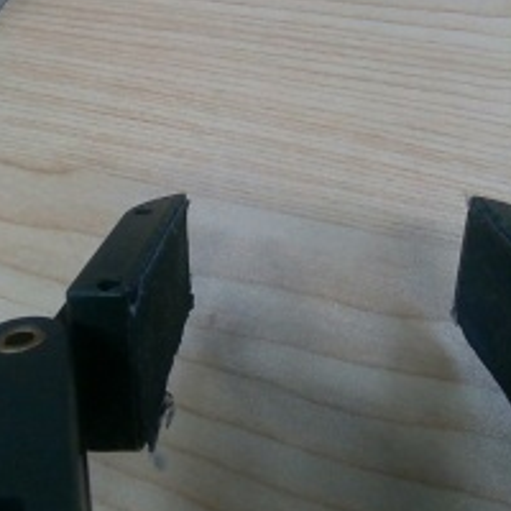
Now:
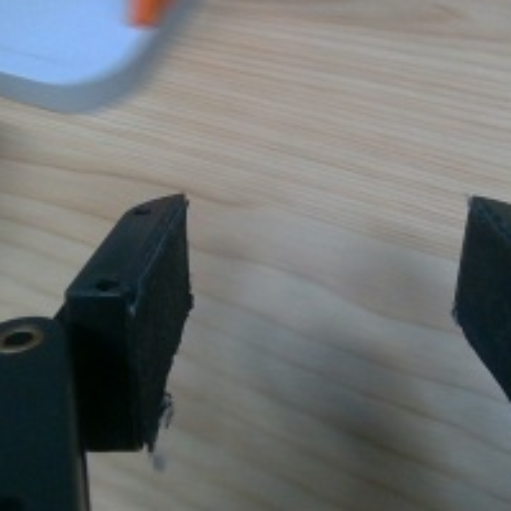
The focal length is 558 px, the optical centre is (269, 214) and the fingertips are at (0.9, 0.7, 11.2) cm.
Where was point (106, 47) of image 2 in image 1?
out of view
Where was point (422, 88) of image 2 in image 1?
[262, 40]
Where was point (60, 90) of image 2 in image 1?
out of view
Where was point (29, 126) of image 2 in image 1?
out of view
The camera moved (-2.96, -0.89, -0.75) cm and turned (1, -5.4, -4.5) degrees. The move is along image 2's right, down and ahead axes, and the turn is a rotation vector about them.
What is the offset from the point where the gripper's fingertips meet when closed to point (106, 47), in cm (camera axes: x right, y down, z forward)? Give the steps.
Match in image 1: out of view, so can't triangulate
Depth ≈ 17.1 cm
Right of the camera = (x − centre x) × depth / focal length = (106 − 269) × 17.1 / 558 = -5.0 cm
Down from the camera = (y − centre y) × depth / focal length = (47 − 214) × 17.1 / 558 = -5.1 cm
From the fingertips = (right, down, depth) − fingertips = (-5.0, -5.1, 17.1) − (0.9, 0.7, 11.2) = (-5.9, -5.8, 5.9) cm
Between the fingers? no
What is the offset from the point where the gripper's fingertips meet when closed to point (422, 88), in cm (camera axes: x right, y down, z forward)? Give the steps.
Match in image 1: (262, 40)
Lens distortion: small
Without the rotation = (262, 40) rotated by (-1, 5.4, 4.5) degrees = (328, 52)
Disparity in x = 328 − 422 = -94 px
Pixels from centre = 328 − 269 = 59 px
Depth = (focal length × move right − pixels from centre × move ahead) / disparity = (558 × (-2.96) − 59 × (-0.75)) / (-94) = (-1651.68 − (-44.25)) / (-94) = -1607.43 / (-94) = 17.1 cm
Right of the camera = (x − centre x) × depth / focal length = (422 − 269) × 17.1 / 558 = 4.7 cm
Down from the camera = (y − centre y) × depth / focal length = (88 − 214) × 17.1 / 558 = -3.9 cm
From the fingertips = (right, down, depth) − fingertips = (4.7, -3.9, 17.1) − (0.9, 0.7, 11.2) = (3.8, -4.6, 5.9) cm
Between the fingers? no
